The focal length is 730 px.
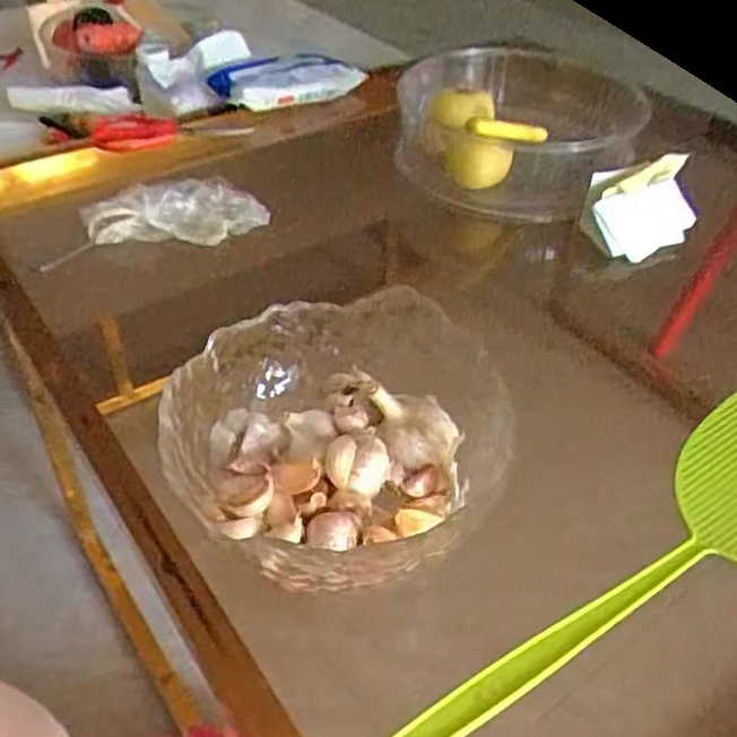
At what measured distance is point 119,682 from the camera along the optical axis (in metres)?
0.768

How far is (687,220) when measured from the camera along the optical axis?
64.9cm

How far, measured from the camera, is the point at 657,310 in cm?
113.2

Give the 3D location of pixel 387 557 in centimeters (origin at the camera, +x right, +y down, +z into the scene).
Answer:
(0.8, 8.5, 33.0)

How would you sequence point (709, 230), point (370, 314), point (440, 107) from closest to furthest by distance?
point (370, 314)
point (440, 107)
point (709, 230)

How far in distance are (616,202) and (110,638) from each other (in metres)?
0.679

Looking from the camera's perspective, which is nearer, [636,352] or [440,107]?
[440,107]

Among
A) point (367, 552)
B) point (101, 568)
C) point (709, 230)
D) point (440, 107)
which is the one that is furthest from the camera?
point (709, 230)

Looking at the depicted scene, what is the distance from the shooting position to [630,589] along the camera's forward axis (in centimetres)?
39.0

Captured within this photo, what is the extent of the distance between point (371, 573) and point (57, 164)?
0.636 m

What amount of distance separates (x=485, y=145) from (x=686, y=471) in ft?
1.130

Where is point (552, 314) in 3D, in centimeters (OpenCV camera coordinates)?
(28.9, -8.5, 115.2)

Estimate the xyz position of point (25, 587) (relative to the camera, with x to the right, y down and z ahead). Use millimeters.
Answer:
(-405, 258, 863)

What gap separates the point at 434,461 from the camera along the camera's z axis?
0.420 metres

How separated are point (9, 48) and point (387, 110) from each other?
1.976 feet

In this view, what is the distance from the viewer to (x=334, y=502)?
0.393 metres

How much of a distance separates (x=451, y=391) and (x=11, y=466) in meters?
0.747

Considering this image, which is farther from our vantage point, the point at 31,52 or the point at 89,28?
the point at 31,52

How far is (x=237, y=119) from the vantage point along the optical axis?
832mm

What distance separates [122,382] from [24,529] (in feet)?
0.746

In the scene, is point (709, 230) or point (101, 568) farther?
point (709, 230)

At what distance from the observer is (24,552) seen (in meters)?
0.898

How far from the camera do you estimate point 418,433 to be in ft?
1.388
